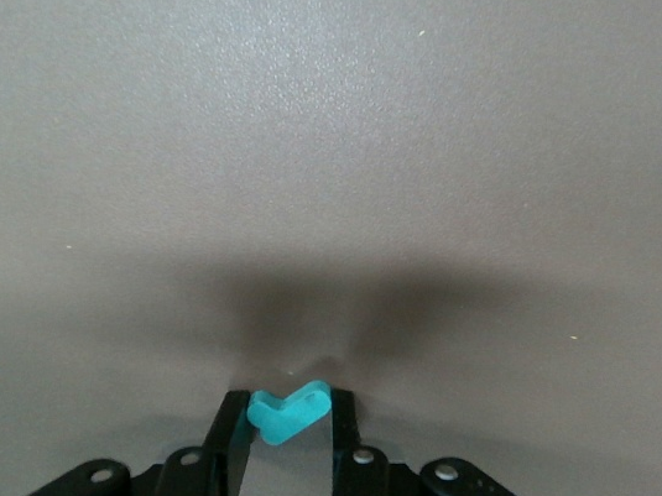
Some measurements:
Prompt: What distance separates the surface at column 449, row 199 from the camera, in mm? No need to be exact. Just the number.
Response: 148

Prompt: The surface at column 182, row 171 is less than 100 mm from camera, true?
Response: no

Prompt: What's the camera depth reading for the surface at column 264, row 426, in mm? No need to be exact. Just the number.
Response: 150

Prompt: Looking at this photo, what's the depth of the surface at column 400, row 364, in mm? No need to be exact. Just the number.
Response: 156

